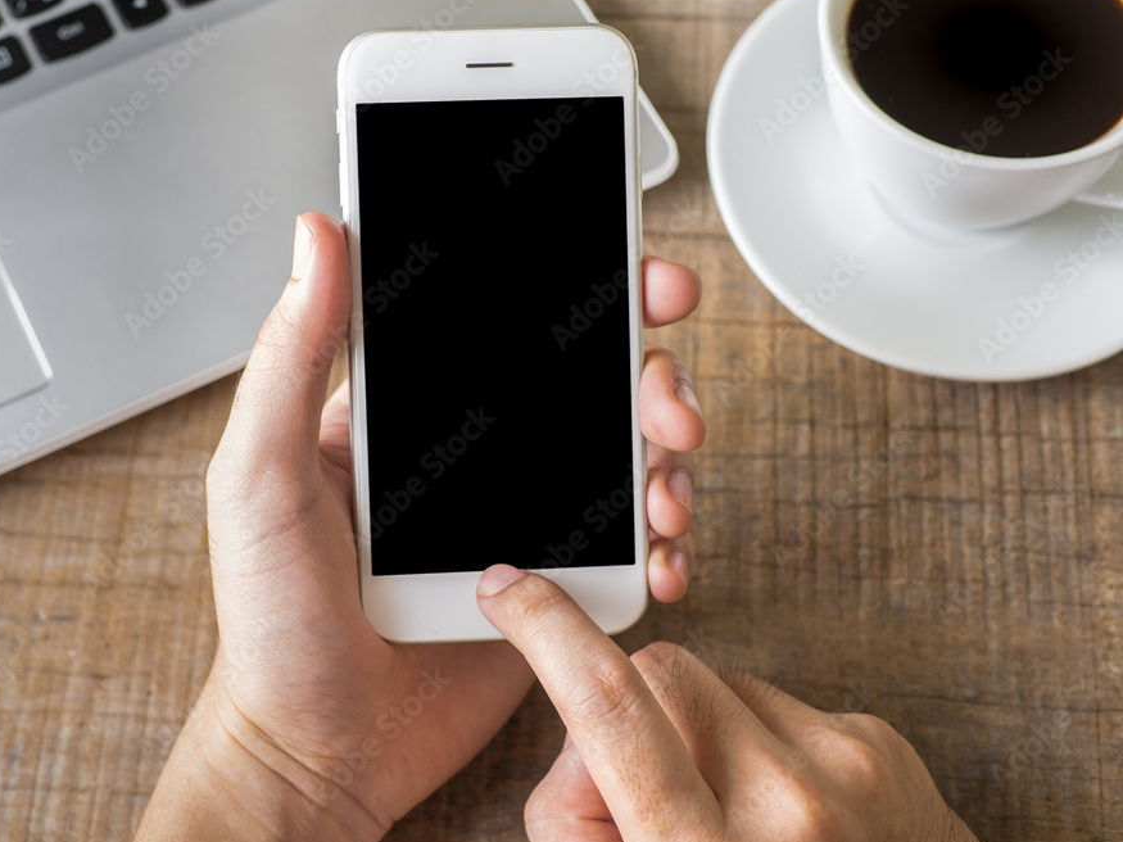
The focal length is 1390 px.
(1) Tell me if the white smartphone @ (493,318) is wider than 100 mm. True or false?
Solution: false
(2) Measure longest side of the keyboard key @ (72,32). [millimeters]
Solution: 20 mm
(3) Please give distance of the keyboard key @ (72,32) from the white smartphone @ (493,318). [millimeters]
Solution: 145 mm
